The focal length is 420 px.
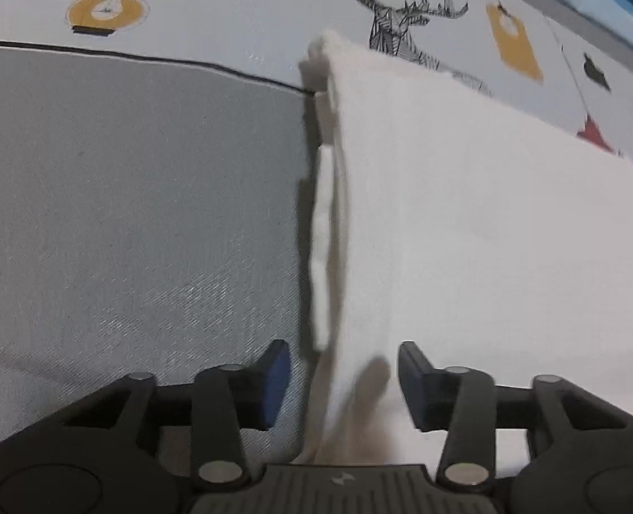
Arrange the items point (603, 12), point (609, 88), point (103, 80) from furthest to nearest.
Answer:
point (603, 12) → point (609, 88) → point (103, 80)

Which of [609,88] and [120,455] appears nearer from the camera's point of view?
[120,455]

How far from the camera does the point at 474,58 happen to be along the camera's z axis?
1.153 ft

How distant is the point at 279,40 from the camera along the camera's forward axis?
0.283m

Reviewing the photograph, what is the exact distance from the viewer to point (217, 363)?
0.645ft

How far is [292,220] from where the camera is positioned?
0.770 ft

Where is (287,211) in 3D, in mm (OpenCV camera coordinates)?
(-16, -26, 236)

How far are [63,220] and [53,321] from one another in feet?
0.178

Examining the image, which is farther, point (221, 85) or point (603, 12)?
point (603, 12)

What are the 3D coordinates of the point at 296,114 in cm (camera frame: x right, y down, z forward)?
(-1.4, -9.3, 26.2)

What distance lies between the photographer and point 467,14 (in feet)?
1.260

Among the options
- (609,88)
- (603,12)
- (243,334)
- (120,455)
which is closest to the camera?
(120,455)

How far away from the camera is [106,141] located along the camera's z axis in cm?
21.8

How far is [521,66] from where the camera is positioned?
37.9cm

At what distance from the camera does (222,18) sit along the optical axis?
0.276 meters

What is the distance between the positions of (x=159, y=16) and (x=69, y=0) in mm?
84

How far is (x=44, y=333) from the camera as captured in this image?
0.175 meters

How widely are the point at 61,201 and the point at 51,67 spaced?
107 mm

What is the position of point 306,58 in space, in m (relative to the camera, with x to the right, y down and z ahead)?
(-0.009, -0.146, 0.284)

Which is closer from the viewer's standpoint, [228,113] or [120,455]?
[120,455]

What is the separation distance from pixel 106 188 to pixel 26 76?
0.381 feet

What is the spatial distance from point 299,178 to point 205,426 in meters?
0.187

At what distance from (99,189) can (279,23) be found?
0.188 m
